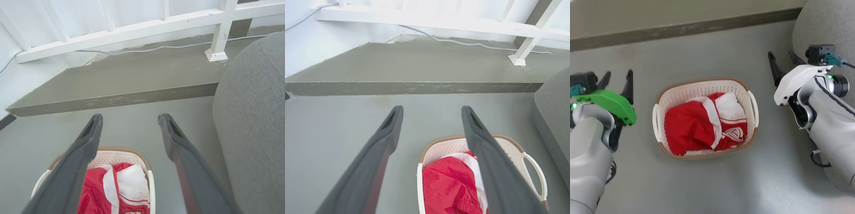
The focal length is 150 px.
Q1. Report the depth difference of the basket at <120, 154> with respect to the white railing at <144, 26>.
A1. Approximately -12.0 cm.

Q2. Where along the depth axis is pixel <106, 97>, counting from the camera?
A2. Approximately 61.2 cm.

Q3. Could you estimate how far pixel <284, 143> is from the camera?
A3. Approximately 20.2 cm.

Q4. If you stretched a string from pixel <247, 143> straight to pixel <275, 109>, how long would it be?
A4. Approximately 7.6 cm.

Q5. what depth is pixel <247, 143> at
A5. Approximately 26.8 cm.

